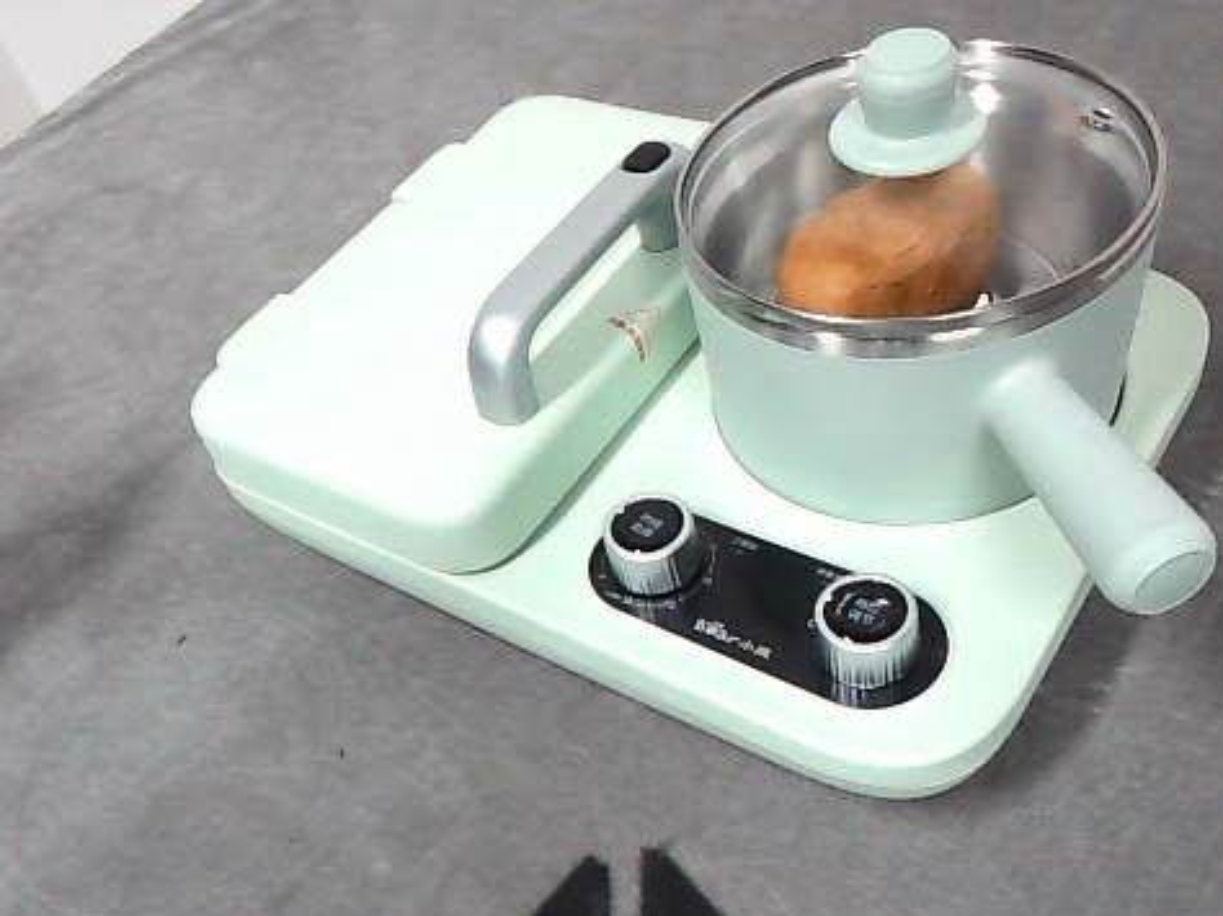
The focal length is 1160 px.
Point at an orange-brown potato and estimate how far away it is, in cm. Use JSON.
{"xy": [899, 243], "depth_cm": 38.2}
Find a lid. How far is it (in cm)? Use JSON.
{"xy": [1072, 153], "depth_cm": 39.3}
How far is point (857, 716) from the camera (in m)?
0.372
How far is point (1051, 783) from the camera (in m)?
0.404
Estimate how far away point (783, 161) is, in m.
0.414
